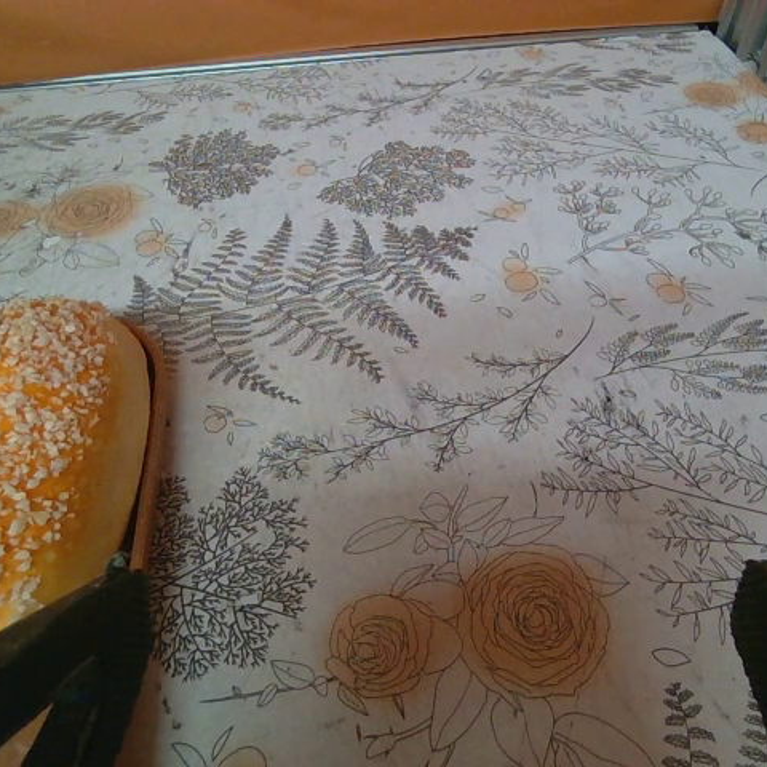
In this picture, the sugar-sprinkled roll at pixel x=13, y=456 is left of the gripper or right?
[a] right [b] left
[b] left

How far ahead of the fingertips, in the direction they point, is the sugar-sprinkled roll at pixel x=13, y=456?
[a] 0.023m [b] 0.043m [c] 0.151m [d] 0.081m
[b] 0.043m

